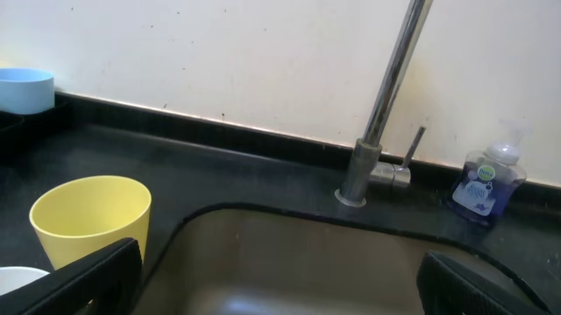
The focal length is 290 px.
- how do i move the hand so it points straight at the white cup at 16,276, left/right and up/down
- 21.8 centimeters left and 12.1 centimeters down.
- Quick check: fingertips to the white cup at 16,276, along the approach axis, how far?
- 8.4 centimeters or so.
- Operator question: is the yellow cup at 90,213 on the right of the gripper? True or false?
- False.
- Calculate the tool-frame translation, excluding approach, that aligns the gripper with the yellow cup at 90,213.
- It's 17.1 centimeters left and 8.9 centimeters down in the gripper's frame.
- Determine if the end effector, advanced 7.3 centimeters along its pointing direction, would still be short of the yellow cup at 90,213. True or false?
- True.
